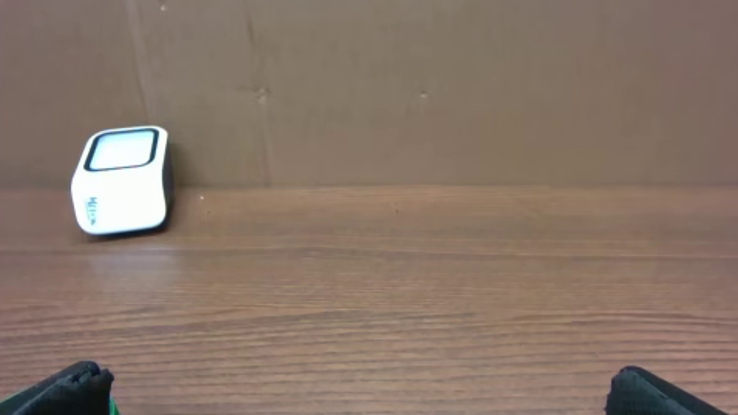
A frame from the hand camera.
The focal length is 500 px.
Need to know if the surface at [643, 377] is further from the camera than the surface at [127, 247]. nope
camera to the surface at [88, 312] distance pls 41.7 cm
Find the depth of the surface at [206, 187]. 64.8 cm
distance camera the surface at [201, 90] 59.8 cm
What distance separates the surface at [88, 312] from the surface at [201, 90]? 29.3 cm
